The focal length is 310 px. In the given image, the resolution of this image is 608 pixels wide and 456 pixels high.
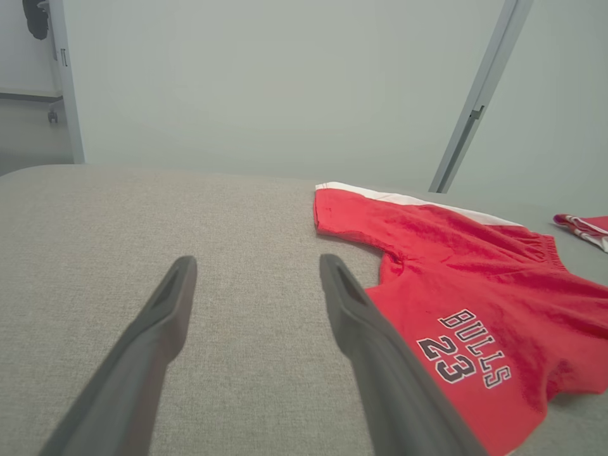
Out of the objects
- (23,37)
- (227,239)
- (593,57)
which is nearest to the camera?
(227,239)

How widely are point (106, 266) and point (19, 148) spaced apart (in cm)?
196.2

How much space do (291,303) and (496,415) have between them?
6.27 inches

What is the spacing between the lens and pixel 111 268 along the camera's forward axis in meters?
0.26

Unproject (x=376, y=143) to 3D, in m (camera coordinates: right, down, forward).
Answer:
(0.182, -0.216, 0.828)

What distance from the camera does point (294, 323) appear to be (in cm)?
25.2

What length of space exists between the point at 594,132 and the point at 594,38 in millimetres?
256

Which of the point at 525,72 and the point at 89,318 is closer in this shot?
the point at 89,318

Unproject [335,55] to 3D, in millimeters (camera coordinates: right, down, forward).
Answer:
(68, -379, 690)

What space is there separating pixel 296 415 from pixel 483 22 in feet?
2.90

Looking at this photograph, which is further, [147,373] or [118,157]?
[118,157]

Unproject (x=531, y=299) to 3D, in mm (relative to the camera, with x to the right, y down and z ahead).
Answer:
(192, 61, 288)

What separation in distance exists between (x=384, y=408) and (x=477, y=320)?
0.780 feet

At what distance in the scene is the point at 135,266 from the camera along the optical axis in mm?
265

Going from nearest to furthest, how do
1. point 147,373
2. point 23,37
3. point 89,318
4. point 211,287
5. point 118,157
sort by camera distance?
point 147,373
point 89,318
point 211,287
point 118,157
point 23,37

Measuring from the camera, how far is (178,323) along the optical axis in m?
0.08

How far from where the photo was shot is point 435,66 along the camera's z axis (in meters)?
0.76

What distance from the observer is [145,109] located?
2.155ft

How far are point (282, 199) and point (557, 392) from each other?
327 millimetres

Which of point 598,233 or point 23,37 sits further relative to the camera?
point 23,37

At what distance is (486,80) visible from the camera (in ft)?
2.66

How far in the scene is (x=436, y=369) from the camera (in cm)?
23.6

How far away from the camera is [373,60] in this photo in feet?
2.35
